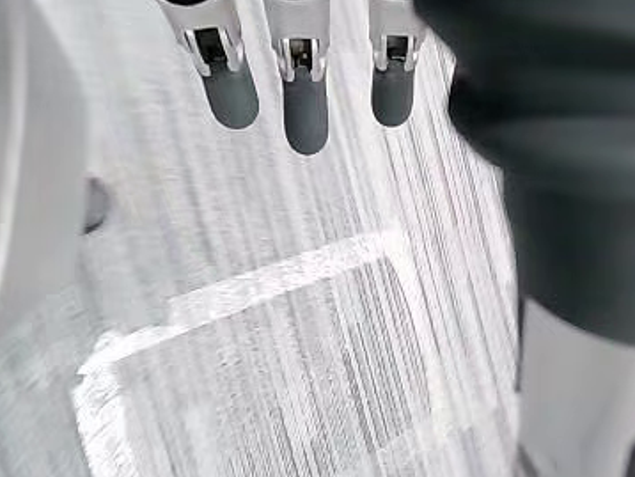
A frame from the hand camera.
Q: Is point column 495, row 121 less than 0.14 metres from the camera? (yes/no)
A: yes
Q: From this vantage point, how far off is point column 274, row 218? (in metres)
A: 0.635 metres
Q: Give an estimate of the distance between point column 305, row 234 and point column 149, row 467. (in metres)
A: 0.295 metres
Q: Could you estimate how far point column 149, row 467 is from the camera? (in metres)
A: 0.561 metres
